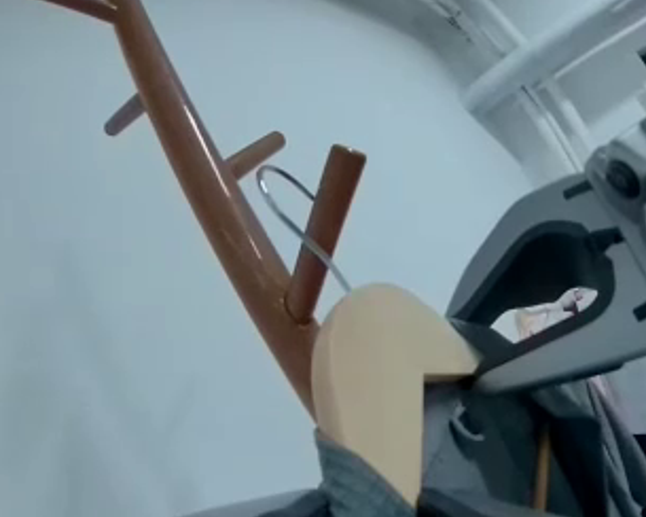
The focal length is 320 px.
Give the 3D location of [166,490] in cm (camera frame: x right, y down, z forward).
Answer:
(-23.1, 30.4, 35.1)

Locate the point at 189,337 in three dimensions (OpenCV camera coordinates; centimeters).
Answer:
(-20.9, 11.6, 47.5)

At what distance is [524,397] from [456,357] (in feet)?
0.16

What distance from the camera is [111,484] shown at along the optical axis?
324 mm

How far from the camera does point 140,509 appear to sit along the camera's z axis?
323mm

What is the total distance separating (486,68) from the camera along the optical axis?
173.6cm

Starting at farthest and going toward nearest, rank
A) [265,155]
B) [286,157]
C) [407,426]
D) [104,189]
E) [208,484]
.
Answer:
[286,157] > [104,189] > [208,484] > [265,155] > [407,426]

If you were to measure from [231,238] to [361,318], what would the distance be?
0.10 m

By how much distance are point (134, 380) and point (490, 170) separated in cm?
159.3

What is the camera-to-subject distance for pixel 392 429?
88 millimetres

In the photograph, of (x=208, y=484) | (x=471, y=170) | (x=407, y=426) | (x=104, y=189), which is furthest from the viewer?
(x=471, y=170)

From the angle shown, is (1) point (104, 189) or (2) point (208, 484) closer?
(2) point (208, 484)

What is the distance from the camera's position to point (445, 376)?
0.11 m

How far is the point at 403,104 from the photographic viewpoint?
4.026 ft

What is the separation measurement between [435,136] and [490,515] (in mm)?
1379

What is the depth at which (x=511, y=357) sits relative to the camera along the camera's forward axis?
0.391ft

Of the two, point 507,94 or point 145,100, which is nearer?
point 145,100

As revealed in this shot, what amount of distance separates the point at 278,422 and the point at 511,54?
6.840ft

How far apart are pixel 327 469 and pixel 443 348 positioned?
0.07m

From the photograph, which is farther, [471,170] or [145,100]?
[471,170]

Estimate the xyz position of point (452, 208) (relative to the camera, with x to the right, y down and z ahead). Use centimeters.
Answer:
(43.7, -18.4, 106.2)

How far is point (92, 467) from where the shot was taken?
12.77 inches

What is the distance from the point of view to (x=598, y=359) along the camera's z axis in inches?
3.72
